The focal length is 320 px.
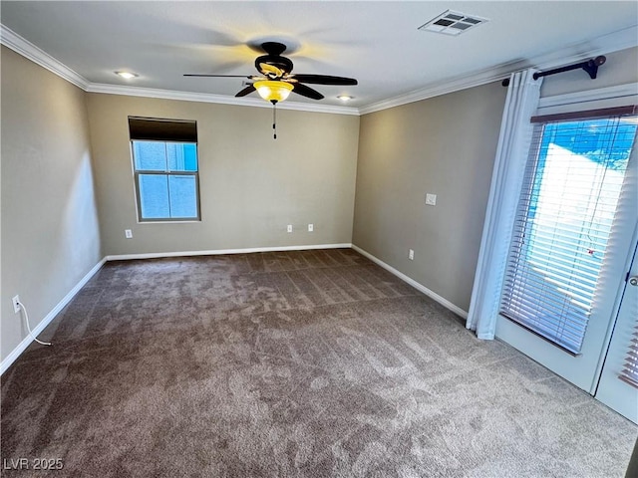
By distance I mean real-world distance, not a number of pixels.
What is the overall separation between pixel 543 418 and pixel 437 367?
0.72 metres

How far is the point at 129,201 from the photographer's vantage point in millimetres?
4660

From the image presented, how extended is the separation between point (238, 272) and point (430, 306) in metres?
2.56

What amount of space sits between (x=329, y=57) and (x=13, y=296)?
127 inches

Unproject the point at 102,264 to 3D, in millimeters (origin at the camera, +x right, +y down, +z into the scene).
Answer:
(-3096, 363, 4570)

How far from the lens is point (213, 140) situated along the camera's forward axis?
4828 millimetres

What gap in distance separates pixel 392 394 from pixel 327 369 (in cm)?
52

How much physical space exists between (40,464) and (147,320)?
156 centimetres

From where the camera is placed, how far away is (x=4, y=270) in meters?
2.40

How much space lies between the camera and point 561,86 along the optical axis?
2.44 metres

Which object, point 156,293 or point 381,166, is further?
point 381,166

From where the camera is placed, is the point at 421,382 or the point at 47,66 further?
the point at 47,66

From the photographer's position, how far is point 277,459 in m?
1.75

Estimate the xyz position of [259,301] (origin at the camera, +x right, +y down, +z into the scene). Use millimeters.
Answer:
(-677, 711, 3652)

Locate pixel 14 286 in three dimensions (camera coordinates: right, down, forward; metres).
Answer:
(-2.41, 0.37, 2.53)

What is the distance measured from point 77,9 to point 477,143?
3.35 meters

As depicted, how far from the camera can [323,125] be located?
5328mm

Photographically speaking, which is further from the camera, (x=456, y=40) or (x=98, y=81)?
(x=98, y=81)

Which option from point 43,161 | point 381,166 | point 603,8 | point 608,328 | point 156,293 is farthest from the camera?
point 381,166

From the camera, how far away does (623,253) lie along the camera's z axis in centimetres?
210

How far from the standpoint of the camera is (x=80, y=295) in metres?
3.63

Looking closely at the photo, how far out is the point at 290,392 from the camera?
88.6 inches

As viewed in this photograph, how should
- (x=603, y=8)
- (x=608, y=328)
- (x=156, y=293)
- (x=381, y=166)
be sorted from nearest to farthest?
(x=603, y=8)
(x=608, y=328)
(x=156, y=293)
(x=381, y=166)
